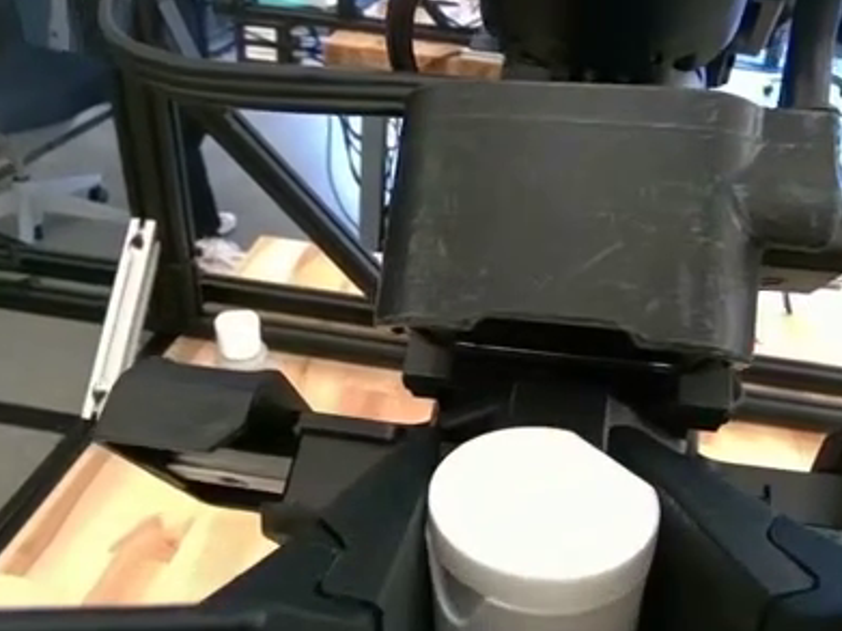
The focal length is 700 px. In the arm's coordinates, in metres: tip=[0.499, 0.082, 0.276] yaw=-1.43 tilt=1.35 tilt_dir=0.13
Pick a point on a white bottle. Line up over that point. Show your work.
White bottle: at (541, 511)
Where the gripper would land: (539, 463)
Error right in the picture ≈ -0.004 m
Error up in the picture ≈ -0.027 m
Picture right, in the arm's axes = (cos(yaw), sin(yaw)) = (cos(-1.43), sin(-1.43)) = (0.140, -0.990)
Picture up, in the arm's axes = (-sin(yaw), cos(yaw)) = (0.990, 0.140)
Move = error right · picture right + error up · picture up = -0.004 · (0.140, -0.990) + (-0.027) · (0.990, 0.140) = (-0.027, 0.000) m
New position = tip + move = (0.499, 0.082) + (-0.027, 0.000) = (0.472, 0.082) m
Distance to move = √((-0.027)² + 0.000²) = 0.027 m
Lined up already (within 0.02 m)? 0.027 ≥ 0.02, so no
